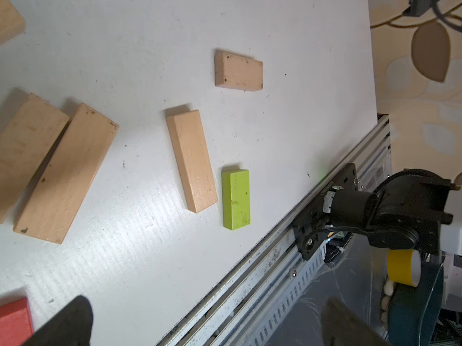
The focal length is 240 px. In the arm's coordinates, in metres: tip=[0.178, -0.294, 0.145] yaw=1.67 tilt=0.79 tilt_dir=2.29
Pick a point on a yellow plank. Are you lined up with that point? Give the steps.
Yellow plank: pixel (47, 215)
Where the gripper would land, going straight down: (108, 234)
Error right in the picture: about -0.041 m
Error up in the picture: about 0.022 m
Picture right, in the arm's axes = (cos(yaw), sin(yaw)) = (cos(1.67), sin(1.67)) = (-0.099, 0.995)
Picture up, in the arm's axes = (-sin(yaw), cos(yaw)) = (-0.995, -0.099)
Move = error right * picture right + error up * picture up = -0.041 * (-0.099, 0.995) + 0.022 * (-0.995, -0.099) = (-0.018, -0.043) m
Goal = tip + move = (0.178, -0.294) + (-0.018, -0.043) = (0.160, -0.337) m
Distance to move = sqrt((-0.018)^2 + (-0.043)^2) = 0.047 m
Lined up (within 0.02 m)? 0.047 >= 0.02, so no
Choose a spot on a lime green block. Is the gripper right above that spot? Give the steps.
Lime green block: pixel (235, 178)
Where the gripper would land, going straight down: (108, 234)
Error right in the picture: about 0.126 m
Error up in the picture: about 0.038 m
Picture right, in the arm's axes = (cos(yaw), sin(yaw)) = (cos(1.67), sin(1.67)) = (-0.099, 0.995)
Picture up, in the arm's axes = (-sin(yaw), cos(yaw)) = (-0.995, -0.099)
Move = error right * picture right + error up * picture up = 0.126 * (-0.099, 0.995) + 0.038 * (-0.995, -0.099) = (-0.050, 0.122) m
Goal = tip + move = (0.178, -0.294) + (-0.050, 0.122) = (0.128, -0.172) m
Distance to move = sqrt((-0.050)^2 + 0.122^2) = 0.132 m
Lined up (within 0.02 m)? 0.132 >= 0.02, so no
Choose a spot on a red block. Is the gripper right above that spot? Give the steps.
Red block: pixel (0, 328)
Where the gripper would land, going straight down: (108, 234)
Error right in the picture: about -0.067 m
Error up in the picture: about -0.040 m
Picture right, in the arm's axes = (cos(yaw), sin(yaw)) = (cos(1.67), sin(1.67)) = (-0.099, 0.995)
Picture up, in the arm's axes = (-sin(yaw), cos(yaw)) = (-0.995, -0.099)
Move = error right * picture right + error up * picture up = -0.067 * (-0.099, 0.995) + (-0.040) * (-0.995, -0.099) = (0.046, -0.063) m
Goal = tip + move = (0.178, -0.294) + (0.046, -0.063) = (0.224, -0.357) m
Distance to move = sqrt(0.046^2 + (-0.063)^2) = 0.078 m
Lined up (within 0.02 m)? 0.078 >= 0.02, so no
